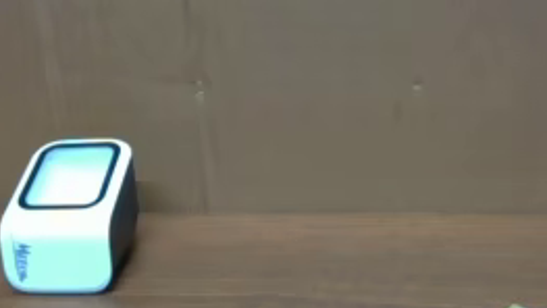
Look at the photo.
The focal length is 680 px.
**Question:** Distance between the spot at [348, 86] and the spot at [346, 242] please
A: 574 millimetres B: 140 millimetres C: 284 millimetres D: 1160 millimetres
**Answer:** B: 140 millimetres

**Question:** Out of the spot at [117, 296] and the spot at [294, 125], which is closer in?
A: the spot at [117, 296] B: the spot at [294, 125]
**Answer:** A: the spot at [117, 296]

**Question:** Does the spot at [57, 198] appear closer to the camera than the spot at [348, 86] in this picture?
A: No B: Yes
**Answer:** B: Yes

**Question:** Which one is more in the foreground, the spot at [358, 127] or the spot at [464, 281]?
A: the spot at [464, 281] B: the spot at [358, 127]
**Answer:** A: the spot at [464, 281]

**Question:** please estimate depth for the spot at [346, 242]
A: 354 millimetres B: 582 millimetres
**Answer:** B: 582 millimetres

